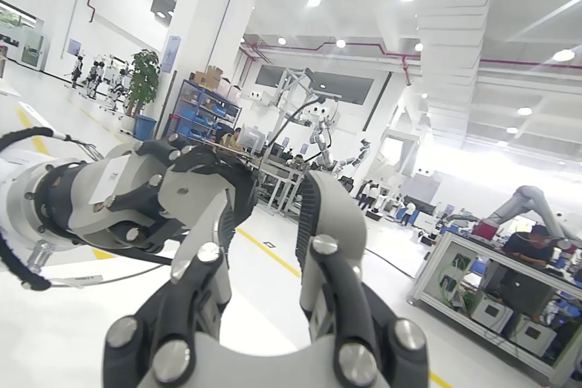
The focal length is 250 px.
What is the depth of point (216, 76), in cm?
479.2
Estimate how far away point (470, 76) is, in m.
4.706
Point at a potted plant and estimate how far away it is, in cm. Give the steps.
Location: (144, 75)
Edge pixels: (128, 88), (156, 94)
Apparent size = sqrt((156 - 128)^2 + (94 - 88)^2) = 29 px
Real size ≈ 56.4 cm
Distance = focal length * real size / apparent size = 250 * 56.4 / 29 = 486.2 cm
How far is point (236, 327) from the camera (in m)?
0.501
